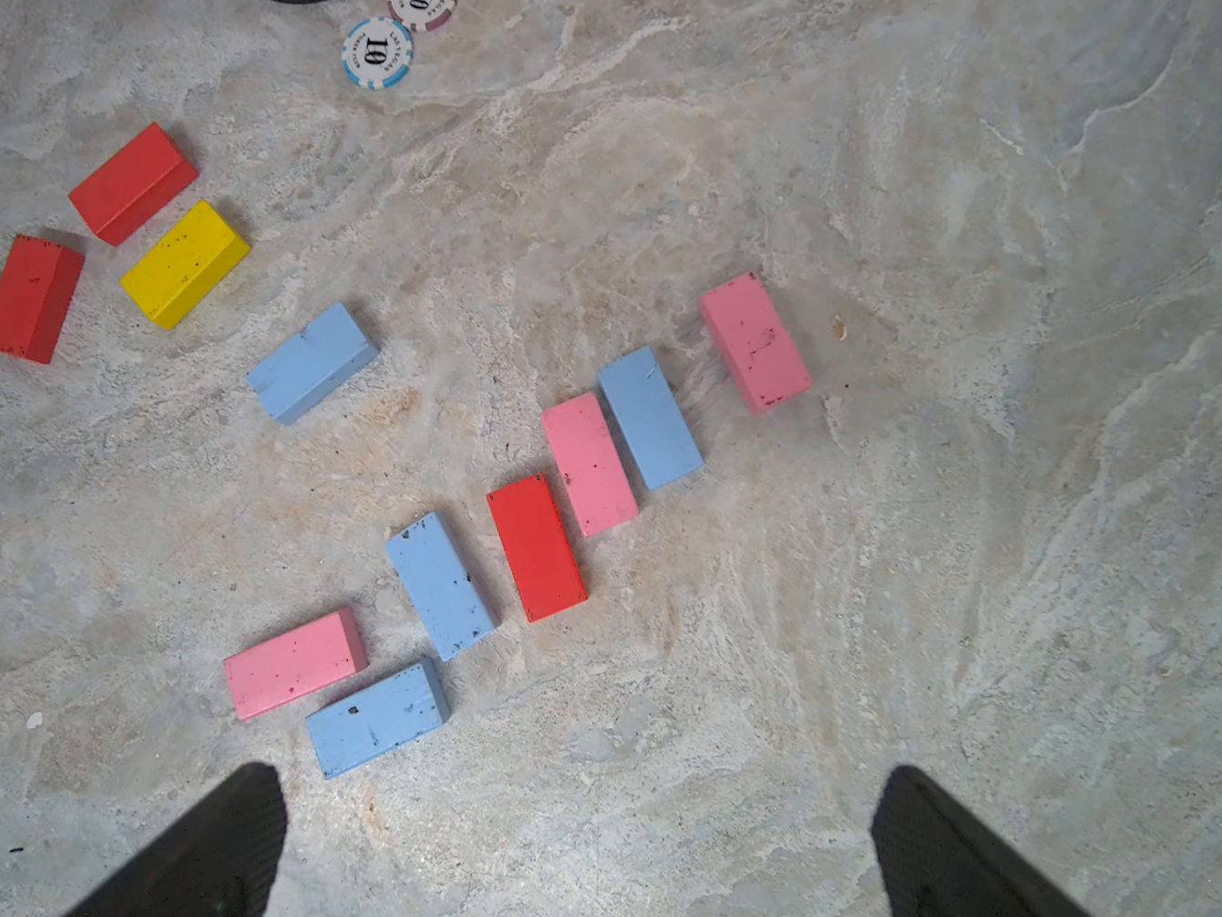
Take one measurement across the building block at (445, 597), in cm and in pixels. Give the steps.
Physical size ~ 6.0 cm
Edges: (409, 526), (470, 646)
Size in pixels = sqrt((470 - 409)**2 + (646 - 526)**2) = 135 px
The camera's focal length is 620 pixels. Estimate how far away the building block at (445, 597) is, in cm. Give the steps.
Depth = focal length * physical size / size in pixels = 620 * 6.0 / 135 = 27.6 cm
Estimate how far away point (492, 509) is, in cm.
29.5
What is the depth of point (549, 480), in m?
0.308
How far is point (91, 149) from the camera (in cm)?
35.7
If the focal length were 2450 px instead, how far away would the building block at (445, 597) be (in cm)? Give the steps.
Depth = focal length * physical size / size in pixels = 2450 * 6.0 / 135 = 108.9 cm
